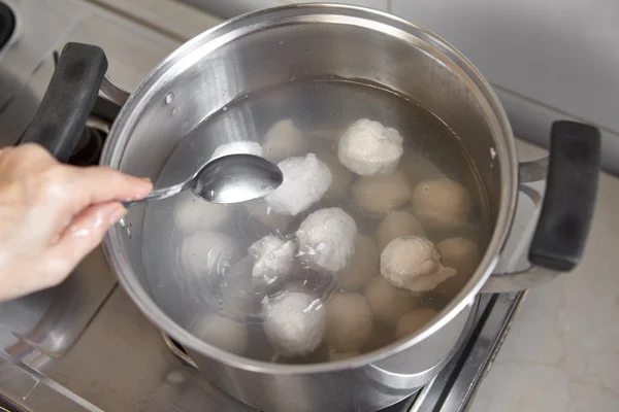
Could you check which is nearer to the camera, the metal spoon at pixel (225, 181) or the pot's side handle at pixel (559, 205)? The pot's side handle.
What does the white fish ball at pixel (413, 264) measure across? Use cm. 3.7 centimetres.
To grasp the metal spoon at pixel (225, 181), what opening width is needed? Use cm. 3.3 centimetres.
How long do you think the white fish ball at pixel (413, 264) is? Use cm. 5.1 centimetres.
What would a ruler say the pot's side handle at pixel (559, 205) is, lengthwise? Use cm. 9.4 centimetres.
